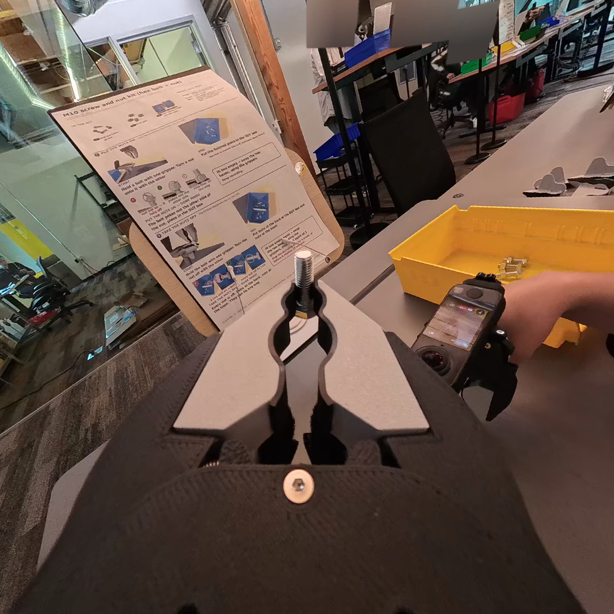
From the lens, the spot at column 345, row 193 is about 246.4 centimeters away.
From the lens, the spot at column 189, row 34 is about 315.0 centimeters away.
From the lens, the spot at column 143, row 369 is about 209.0 centimeters away.
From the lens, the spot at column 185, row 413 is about 6.8 centimeters away.
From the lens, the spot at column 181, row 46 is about 324.7 centimeters away.
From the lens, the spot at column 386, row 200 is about 299.2 centimeters away.
